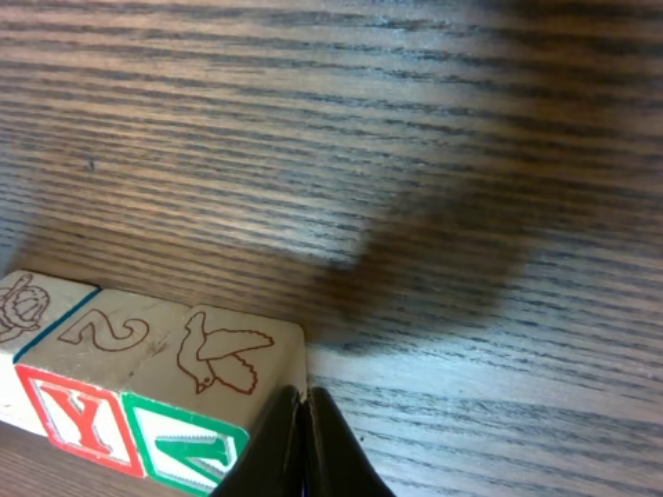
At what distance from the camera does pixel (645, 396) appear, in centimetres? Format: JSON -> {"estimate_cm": 8.8}
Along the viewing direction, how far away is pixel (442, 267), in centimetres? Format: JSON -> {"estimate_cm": 8.7}
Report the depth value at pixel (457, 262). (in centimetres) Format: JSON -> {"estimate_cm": 8.6}
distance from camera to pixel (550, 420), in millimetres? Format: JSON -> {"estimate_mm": 97}
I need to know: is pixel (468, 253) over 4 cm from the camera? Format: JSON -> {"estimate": true}
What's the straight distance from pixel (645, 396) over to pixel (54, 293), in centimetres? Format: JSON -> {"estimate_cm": 13.8}
